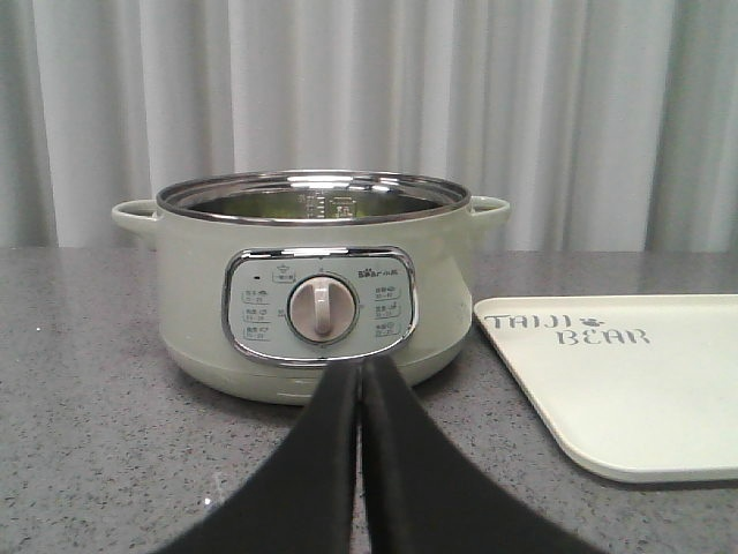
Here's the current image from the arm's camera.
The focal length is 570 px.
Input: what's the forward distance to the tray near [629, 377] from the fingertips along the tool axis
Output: Approx. 0.256m.
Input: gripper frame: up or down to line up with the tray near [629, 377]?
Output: Down.
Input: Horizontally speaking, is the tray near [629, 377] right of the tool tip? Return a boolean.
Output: True
